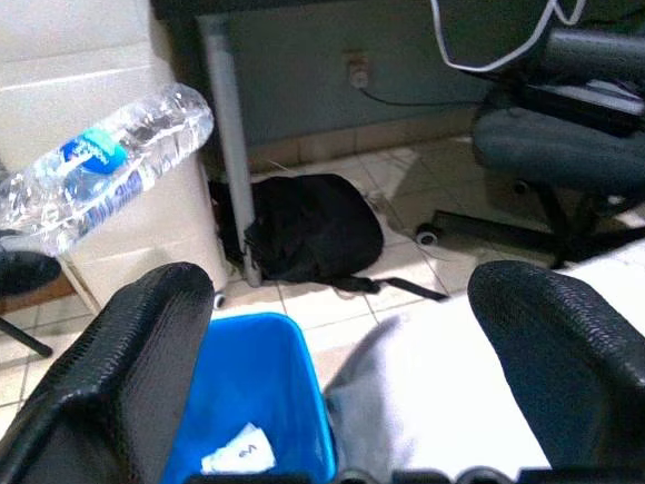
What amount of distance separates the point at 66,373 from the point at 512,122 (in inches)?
35.59

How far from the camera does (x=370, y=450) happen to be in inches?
15.30

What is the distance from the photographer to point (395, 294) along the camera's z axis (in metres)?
1.058

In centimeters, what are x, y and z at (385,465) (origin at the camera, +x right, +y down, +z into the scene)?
(5.0, 17.8, 35.7)

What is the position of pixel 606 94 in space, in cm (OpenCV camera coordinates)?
(52.6, -27.4, 84.5)

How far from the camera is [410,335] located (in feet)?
1.437

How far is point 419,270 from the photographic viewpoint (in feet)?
3.629

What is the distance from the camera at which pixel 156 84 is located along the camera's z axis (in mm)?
701

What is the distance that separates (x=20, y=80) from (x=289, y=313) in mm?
666

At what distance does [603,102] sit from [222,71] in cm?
68.3

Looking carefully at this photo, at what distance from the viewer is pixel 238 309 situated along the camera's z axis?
1.049 metres

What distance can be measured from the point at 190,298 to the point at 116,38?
68.4 centimetres

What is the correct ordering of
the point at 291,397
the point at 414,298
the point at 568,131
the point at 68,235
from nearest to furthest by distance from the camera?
1. the point at 68,235
2. the point at 291,397
3. the point at 568,131
4. the point at 414,298

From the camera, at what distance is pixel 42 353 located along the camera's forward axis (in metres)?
0.963

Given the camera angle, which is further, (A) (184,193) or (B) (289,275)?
(B) (289,275)

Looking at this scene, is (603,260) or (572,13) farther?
(572,13)

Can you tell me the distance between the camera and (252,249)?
0.999 metres

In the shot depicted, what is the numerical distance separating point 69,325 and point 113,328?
112.4cm

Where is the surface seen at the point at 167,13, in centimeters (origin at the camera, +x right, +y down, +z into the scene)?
(-20.6, -30.3, 59.7)

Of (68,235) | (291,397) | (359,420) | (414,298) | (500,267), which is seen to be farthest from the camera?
(414,298)

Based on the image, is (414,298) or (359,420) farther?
(414,298)

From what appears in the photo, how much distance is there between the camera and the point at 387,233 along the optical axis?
3.952ft

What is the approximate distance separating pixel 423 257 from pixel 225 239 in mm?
490
